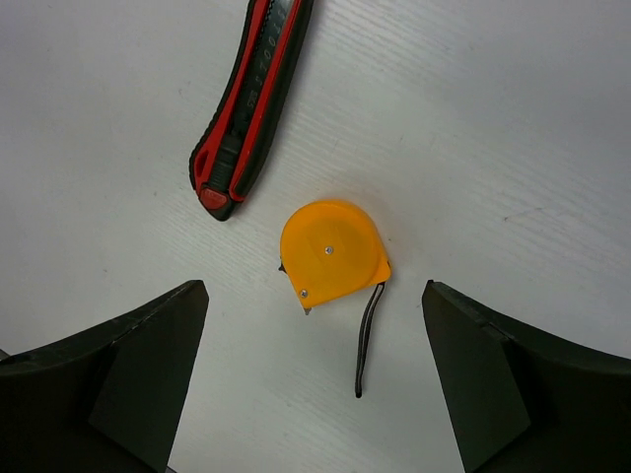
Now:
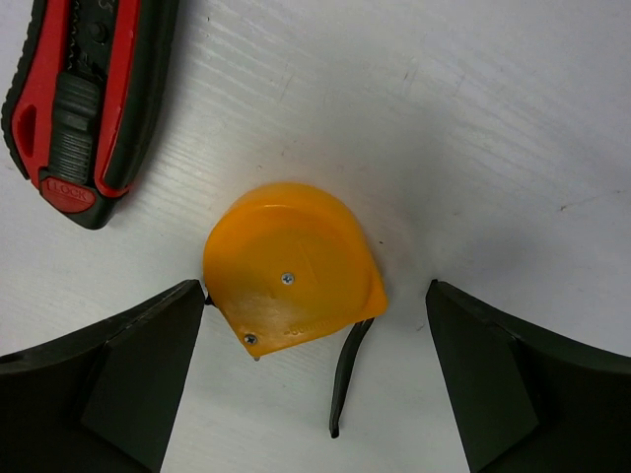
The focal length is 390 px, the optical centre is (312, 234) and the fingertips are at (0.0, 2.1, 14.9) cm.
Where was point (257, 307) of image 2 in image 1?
[310, 270]
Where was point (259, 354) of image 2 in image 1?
[308, 306]
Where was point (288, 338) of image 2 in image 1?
[326, 294]
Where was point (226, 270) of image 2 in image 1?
[293, 245]
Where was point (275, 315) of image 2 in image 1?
[320, 276]
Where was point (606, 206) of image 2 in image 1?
[535, 218]
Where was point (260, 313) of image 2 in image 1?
[311, 274]
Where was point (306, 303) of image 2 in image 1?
[338, 268]
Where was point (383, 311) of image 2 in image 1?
[387, 279]
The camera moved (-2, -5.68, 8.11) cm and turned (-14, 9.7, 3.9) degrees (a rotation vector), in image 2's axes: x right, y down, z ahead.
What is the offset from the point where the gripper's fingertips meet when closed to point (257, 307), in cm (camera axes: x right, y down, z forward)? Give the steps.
In image 1: (310, 270)
Lens distortion: small
Without the rotation = (310, 270) rotated by (14, -9.7, -3.9) degrees = (242, 176)
Disparity in y = 176 - 307 = -131 px
Pixels from centre = 176 - 234 = -58 px
Depth = (focal length * move down - pixels from centre * move ahead) / disparity = (390 * (-5.68) - (-58) * 8.11) / (-131) = (-2215.2 - (-470.38)) / (-131) = -1744.82 / (-131) = 13.3 cm
Right of the camera = (x - centre x) * depth / focal length = (257 - 312) * 13.3 / 390 = -1.9 cm
Down from the camera = (y - centre y) * depth / focal length = (307 - 234) * 13.3 / 390 = 2.5 cm
From the fingertips = (right, down, depth) - fingertips = (-1.9, 2.5, 13.3) - (0.0, 2.1, 14.9) = (-1.9, 0.4, -1.6) cm
If I closed now, would that point be between the fingertips? yes
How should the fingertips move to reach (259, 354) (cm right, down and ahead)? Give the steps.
In image 1: (308, 306)
Lens distortion: small
Without the rotation = (308, 306) rotated by (14, -9.7, -3.9) degrees = (243, 212)
Disparity in y = 212 - 354 = -142 px
Pixels from centre = 212 - 234 = -22 px
Depth = (focal length * move down - pixels from centre * move ahead) / disparity = (390 * (-5.68) - (-22) * 8.11) / (-142) = (-2215.2 - (-178.42)) / (-142) = -2036.78 / (-142) = 14.3 cm
Right of the camera = (x - centre x) * depth / focal length = (259 - 312) * 14.3 / 390 = -1.9 cm
Down from the camera = (y - centre y) * depth / focal length = (354 - 234) * 14.3 / 390 = 4.4 cm
From the fingertips = (right, down, depth) - fingertips = (-1.9, 4.4, 14.3) - (0.0, 2.1, 14.9) = (-1.9, 2.3, -0.6) cm
If I closed now, would that point be between the fingertips? maybe
